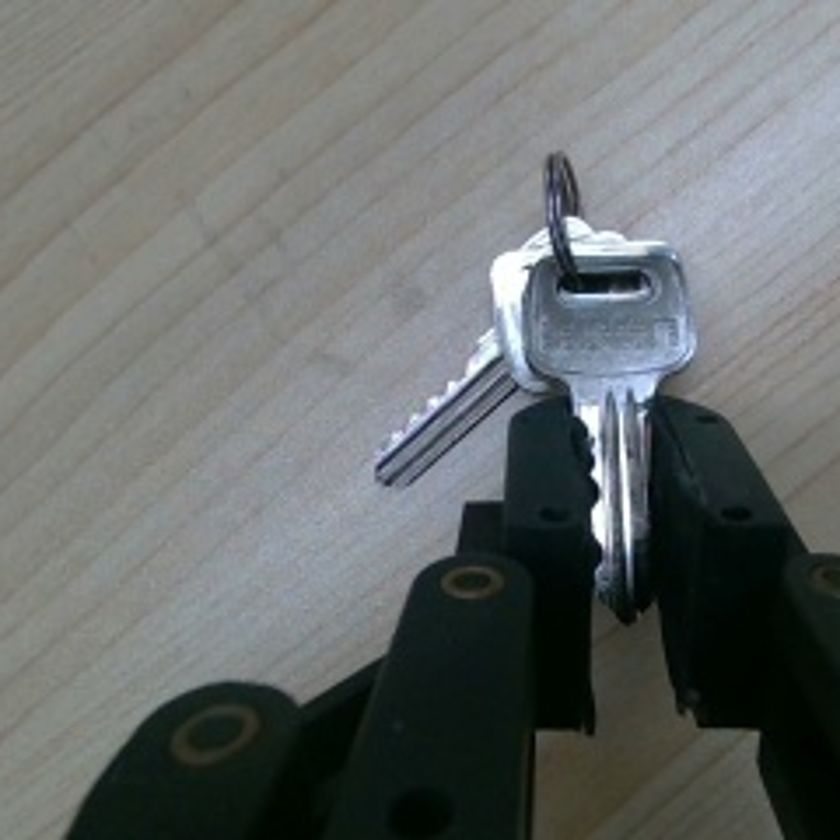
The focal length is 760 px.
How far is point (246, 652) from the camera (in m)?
0.122
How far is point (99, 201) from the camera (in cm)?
12.9
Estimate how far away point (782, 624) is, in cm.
7.1
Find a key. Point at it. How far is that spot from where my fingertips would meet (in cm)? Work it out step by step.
Where the fingertips would meet: pixel (600, 470), depth ~ 11.4 cm
Key: pixel (610, 334), depth ~ 9.8 cm
Ahead = object depth - fingertip depth = 9.8 - 11.4 = -1.6 cm
Right of the fingertips ~ 0.0 cm
Down from the fingertips ~ -1.8 cm
Straight-line distance = sqrt(ahead**2 + right**2 + down**2) = sqrt((-1.6)**2 + 0.0**2 + (-1.8)**2) = 2.4 cm
